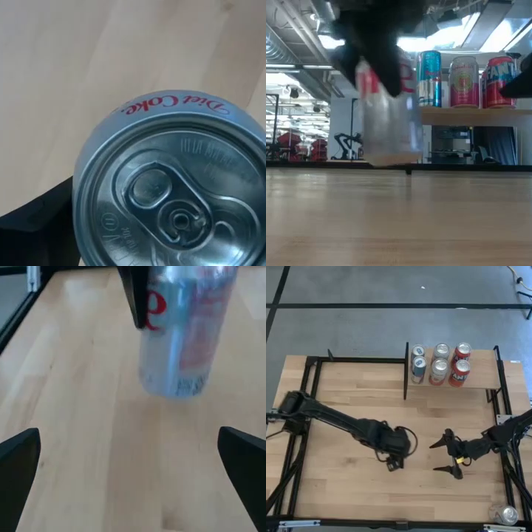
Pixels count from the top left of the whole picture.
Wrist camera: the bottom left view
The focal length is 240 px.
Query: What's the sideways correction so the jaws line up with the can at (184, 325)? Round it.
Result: Maybe 5 cm right.
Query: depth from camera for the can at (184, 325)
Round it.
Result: Its depth is about 18 cm.
